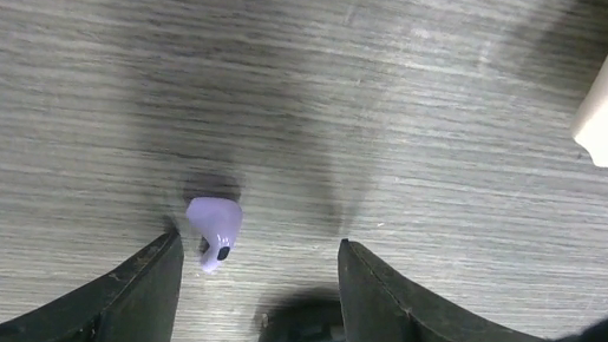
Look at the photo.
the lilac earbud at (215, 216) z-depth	14 cm
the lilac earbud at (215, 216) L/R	Left
